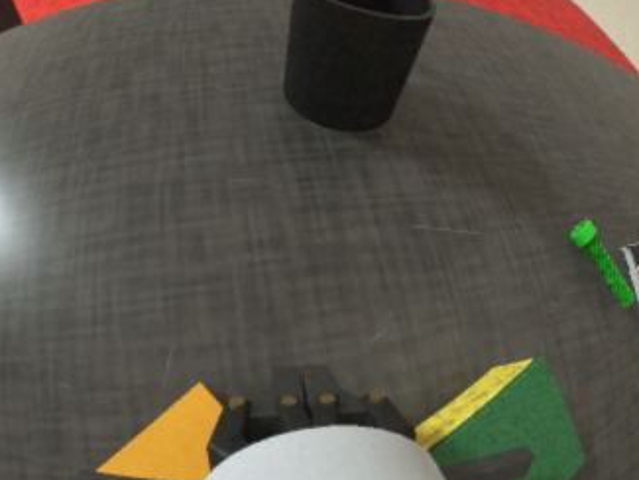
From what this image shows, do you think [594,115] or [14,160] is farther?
[594,115]

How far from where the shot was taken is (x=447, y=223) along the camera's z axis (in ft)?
0.60

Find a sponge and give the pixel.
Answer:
[500, 429]

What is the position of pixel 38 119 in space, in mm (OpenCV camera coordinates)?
(-183, -88, 175)

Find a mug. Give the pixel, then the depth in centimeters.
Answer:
(350,44), 14.7 centimeters

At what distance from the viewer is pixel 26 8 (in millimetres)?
1382

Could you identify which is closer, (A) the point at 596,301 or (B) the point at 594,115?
(A) the point at 596,301

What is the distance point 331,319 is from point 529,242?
135mm

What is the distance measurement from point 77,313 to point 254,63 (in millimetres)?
187

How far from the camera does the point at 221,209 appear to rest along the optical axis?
0.540ft

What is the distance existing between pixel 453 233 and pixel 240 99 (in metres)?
0.14

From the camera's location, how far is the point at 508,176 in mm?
212

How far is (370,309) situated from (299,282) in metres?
0.03

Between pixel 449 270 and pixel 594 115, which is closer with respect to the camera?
pixel 449 270

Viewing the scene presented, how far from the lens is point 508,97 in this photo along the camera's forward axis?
0.26m

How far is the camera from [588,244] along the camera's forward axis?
0.623 feet

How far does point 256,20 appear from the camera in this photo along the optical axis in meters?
0.24

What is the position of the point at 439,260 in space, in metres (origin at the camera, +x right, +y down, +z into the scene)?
(0.061, 0.009, 0.173)

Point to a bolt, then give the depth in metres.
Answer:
[602, 260], 0.185 metres

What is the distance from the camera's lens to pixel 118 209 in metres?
0.16
